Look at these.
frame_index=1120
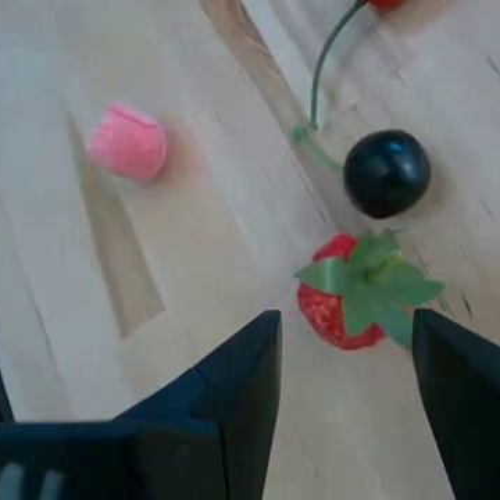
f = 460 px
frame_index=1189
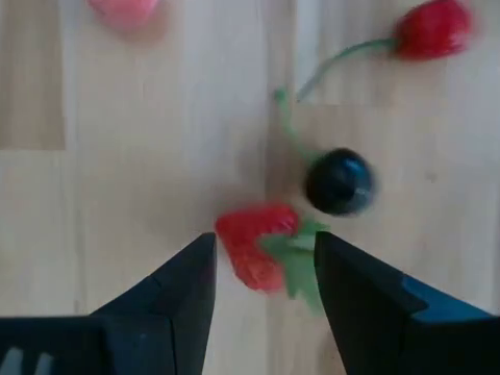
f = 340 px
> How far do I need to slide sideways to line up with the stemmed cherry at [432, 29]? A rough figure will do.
Right: 6 cm
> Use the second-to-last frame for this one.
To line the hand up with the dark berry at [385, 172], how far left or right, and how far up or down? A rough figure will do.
Right: 1 cm / up: 3 cm
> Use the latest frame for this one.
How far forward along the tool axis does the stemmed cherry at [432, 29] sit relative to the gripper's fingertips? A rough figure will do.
3 cm
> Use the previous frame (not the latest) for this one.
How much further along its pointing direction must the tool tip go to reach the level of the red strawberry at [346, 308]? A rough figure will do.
1 cm
